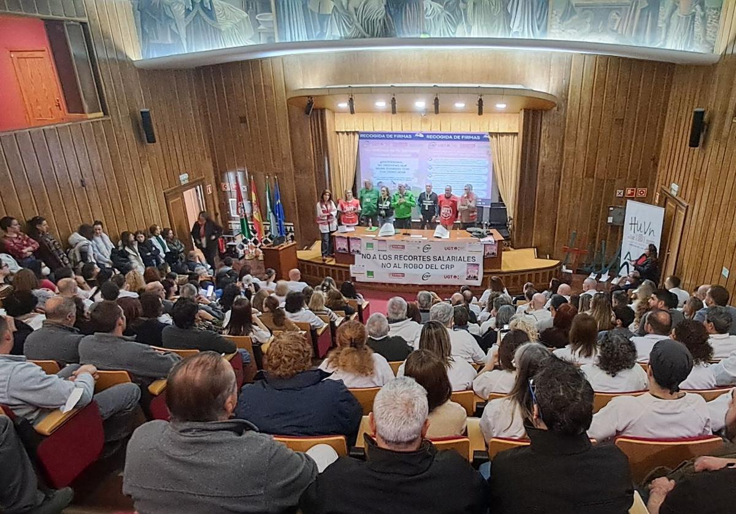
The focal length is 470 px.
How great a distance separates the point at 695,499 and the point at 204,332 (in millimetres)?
2970

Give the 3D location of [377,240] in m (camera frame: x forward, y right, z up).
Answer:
(7.91, 0.16, 0.27)

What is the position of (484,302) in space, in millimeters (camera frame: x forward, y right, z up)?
(6348, 1567, -613)

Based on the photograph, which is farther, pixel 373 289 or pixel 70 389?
pixel 373 289

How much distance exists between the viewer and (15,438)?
2178mm

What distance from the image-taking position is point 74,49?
693 centimetres

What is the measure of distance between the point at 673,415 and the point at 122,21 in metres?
8.82

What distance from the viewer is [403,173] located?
1000cm

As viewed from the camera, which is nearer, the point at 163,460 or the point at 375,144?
the point at 163,460

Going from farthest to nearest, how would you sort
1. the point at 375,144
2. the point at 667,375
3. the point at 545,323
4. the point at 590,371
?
the point at 375,144
the point at 545,323
the point at 590,371
the point at 667,375

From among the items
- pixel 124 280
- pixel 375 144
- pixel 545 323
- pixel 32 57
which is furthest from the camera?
pixel 375 144

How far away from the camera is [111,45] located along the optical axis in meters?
7.38

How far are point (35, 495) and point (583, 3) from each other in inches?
330

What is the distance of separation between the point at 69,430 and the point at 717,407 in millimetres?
3273

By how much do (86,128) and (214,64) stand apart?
2.80 meters

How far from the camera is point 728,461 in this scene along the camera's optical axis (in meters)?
1.77

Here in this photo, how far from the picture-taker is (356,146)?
994cm

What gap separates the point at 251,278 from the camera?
6469 mm

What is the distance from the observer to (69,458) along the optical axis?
97.4 inches

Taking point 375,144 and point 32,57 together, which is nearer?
point 32,57

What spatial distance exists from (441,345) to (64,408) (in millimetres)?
2135

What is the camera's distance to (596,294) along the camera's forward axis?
3980mm

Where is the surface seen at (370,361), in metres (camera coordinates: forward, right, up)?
(2.85, 0.02, -0.63)
